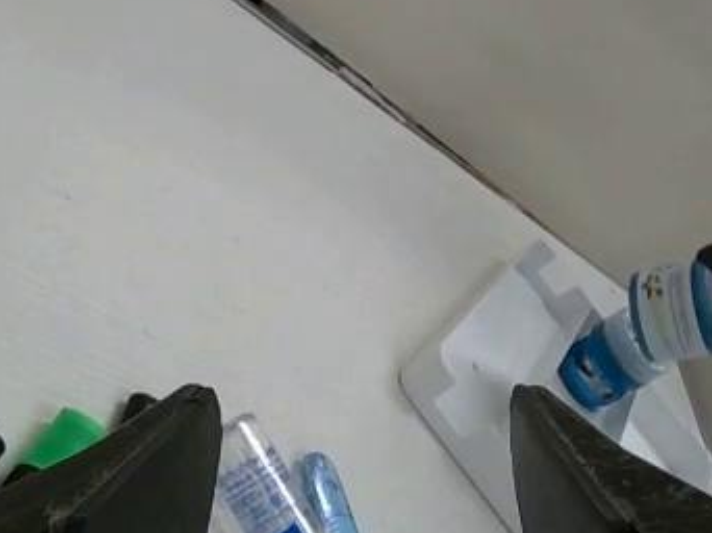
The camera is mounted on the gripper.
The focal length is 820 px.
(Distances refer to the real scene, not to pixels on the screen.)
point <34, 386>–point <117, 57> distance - 0.241 metres
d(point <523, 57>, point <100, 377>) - 0.520 metres
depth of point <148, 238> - 0.441 metres
